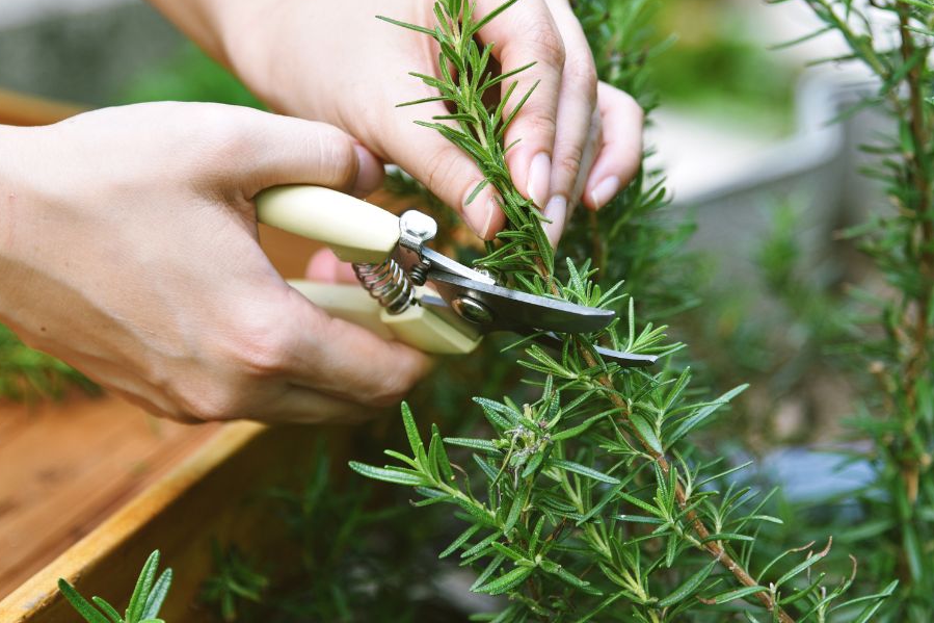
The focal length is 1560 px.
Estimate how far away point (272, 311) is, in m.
0.60
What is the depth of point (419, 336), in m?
0.62
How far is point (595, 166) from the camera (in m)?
0.59
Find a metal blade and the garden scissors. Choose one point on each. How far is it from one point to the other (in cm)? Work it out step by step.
Metal blade: pixel (514, 308), depth ≈ 53.9 cm
Garden scissors: pixel (415, 278), depth ≈ 59.4 cm
Gap across the image ≈ 3.7 cm
Depth gap = 59.4 - 53.9 = 5.5 cm
Distance = √(gap across the image² + depth gap²) = √(3.7² + 5.5²) = 6.6 cm
